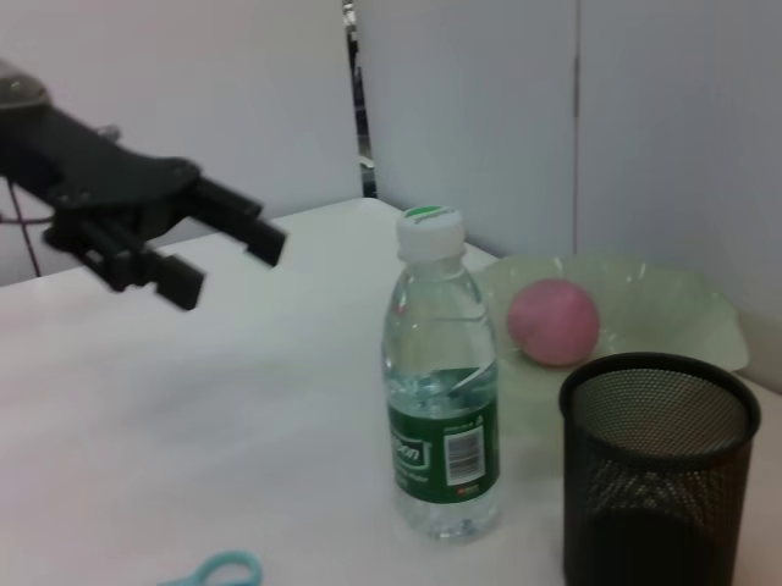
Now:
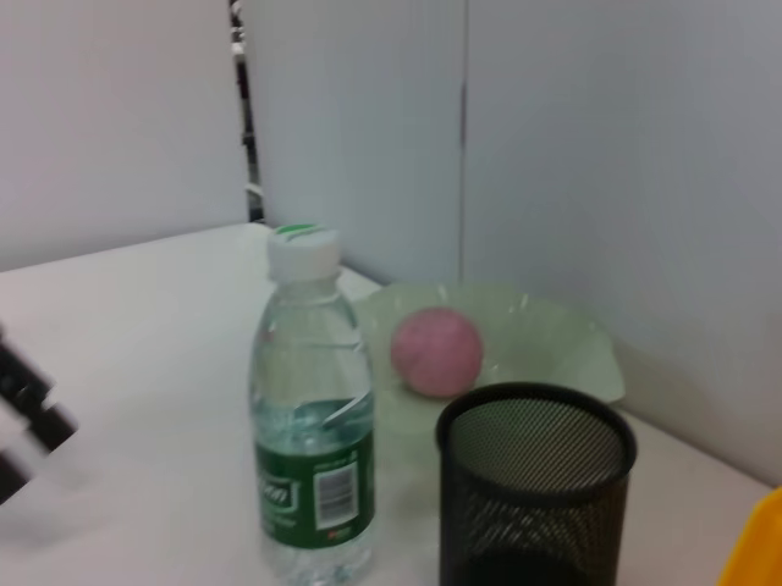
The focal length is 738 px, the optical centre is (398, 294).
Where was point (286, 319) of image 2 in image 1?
[416, 294]
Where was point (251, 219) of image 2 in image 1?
[365, 193]
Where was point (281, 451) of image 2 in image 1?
[413, 414]
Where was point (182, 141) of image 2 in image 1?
[302, 122]
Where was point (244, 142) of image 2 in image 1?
[356, 116]
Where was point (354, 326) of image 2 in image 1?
[479, 300]
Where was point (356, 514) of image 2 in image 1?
[482, 474]
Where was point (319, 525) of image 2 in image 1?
[449, 482]
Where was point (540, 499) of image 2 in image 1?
[663, 463]
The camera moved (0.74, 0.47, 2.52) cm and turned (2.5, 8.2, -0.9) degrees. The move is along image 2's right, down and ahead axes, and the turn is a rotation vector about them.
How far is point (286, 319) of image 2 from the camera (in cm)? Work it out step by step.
Same point in image 1: (416, 294)
Lens distortion: small
Corrected for the turn = (416, 294) rotated by (-2.5, -8.2, 0.9) degrees = (310, 326)
Disparity in x = 310 - 286 = 24 px
Pixels from centre = 310 - 398 = -88 px
Depth = (focal length * move right - pixels from centre * move ahead) / disparity = (738 * 0.74 - (-88) * 2.52) / 24 = (546.12 - (-221.76)) / 24 = 767.88 / 24 = 32.0 cm
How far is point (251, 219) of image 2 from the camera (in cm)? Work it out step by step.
Same point in image 1: (365, 193)
Lens distortion: small
Corrected for the turn = (365, 193) rotated by (-2.5, -8.2, 0.9) degrees = (260, 223)
Disparity in x = 260 - 251 = 9 px, too small to triangulate
Depth: about 96.7 cm
